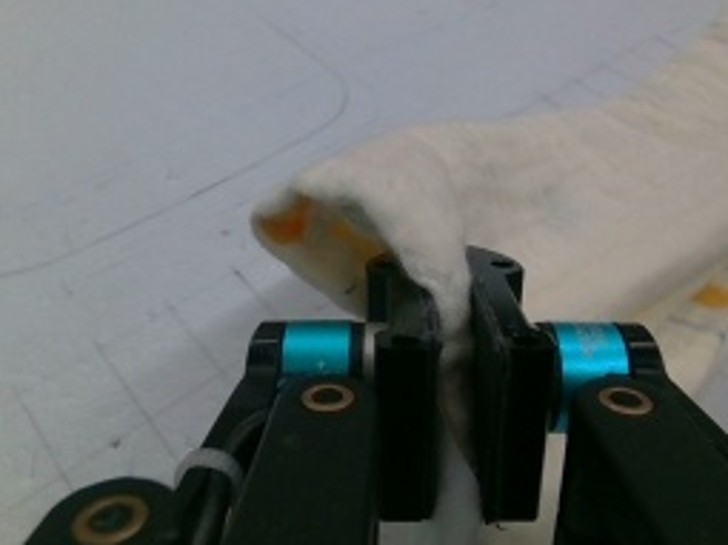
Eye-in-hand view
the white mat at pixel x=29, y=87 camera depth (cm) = 21.7
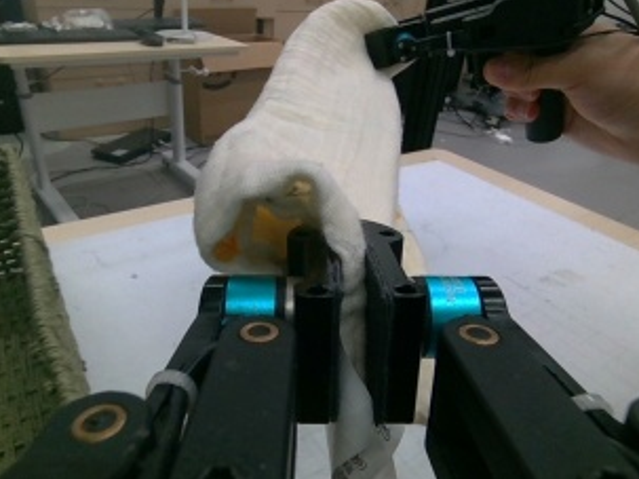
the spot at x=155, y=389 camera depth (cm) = 6.4
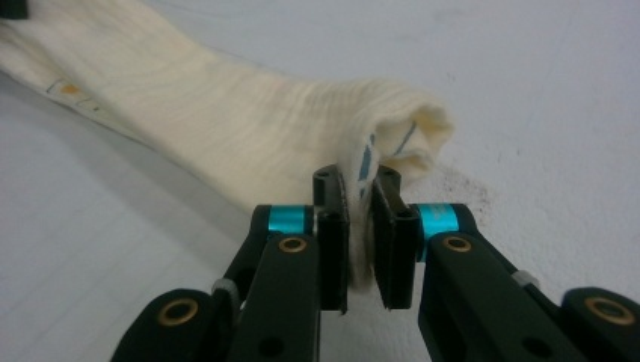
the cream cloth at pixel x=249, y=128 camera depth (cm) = 16.6
